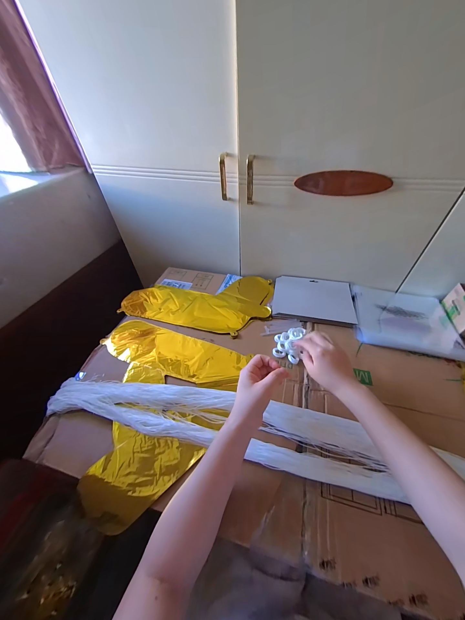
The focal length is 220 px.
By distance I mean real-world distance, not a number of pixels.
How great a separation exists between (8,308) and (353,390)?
0.989m

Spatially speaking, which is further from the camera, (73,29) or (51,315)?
(51,315)

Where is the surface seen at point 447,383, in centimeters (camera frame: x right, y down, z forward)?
(44.0, 15.1, 44.6)

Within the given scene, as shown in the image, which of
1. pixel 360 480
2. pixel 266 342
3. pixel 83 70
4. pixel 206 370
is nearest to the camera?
pixel 360 480

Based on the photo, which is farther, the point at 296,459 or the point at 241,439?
the point at 296,459

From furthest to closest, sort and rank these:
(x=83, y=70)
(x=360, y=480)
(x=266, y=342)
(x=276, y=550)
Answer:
(x=83, y=70), (x=266, y=342), (x=360, y=480), (x=276, y=550)

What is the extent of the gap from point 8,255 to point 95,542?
909 mm

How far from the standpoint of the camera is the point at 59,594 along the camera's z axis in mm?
604

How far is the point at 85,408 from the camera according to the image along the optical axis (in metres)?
0.423

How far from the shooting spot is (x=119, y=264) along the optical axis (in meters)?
1.012

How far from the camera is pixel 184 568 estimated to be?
26.7 cm

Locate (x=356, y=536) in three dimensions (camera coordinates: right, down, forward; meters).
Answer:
(0.174, 0.319, 0.307)

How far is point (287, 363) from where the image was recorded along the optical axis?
0.479 metres

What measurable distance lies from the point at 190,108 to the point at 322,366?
0.964 meters

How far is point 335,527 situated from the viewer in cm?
31.3

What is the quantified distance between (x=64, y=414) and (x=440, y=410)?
727 millimetres

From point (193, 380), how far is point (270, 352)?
0.594 ft

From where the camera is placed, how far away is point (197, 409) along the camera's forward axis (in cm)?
41.5

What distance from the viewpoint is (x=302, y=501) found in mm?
334

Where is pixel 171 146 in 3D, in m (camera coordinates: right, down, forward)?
(-0.229, -0.620, 0.826)

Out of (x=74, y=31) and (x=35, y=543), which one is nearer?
(x=74, y=31)

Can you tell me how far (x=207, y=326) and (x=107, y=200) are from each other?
0.590 meters

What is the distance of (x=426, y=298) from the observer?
0.625m
